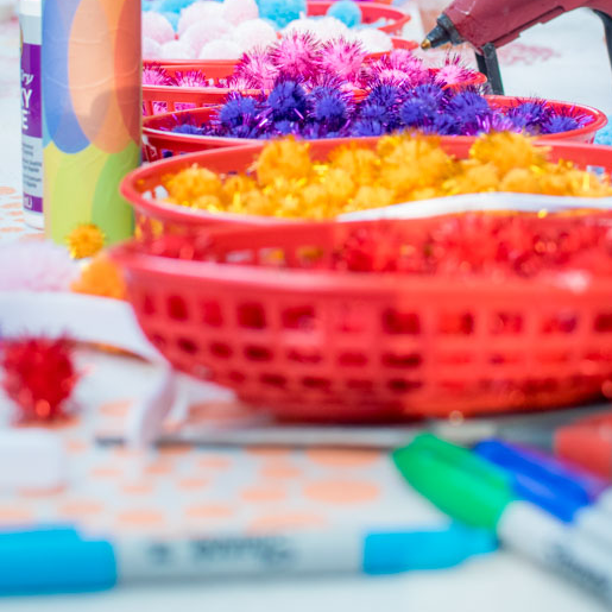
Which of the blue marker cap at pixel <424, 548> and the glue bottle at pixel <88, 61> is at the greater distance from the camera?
The glue bottle.
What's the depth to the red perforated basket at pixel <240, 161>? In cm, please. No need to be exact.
Approx. 78 centimetres.
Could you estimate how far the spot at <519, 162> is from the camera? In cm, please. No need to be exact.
Approx. 74 centimetres.
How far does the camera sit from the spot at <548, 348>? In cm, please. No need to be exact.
Approx. 61 centimetres.
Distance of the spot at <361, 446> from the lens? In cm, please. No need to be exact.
Approx. 63 centimetres.
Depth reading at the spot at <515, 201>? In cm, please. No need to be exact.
Approx. 71 centimetres.
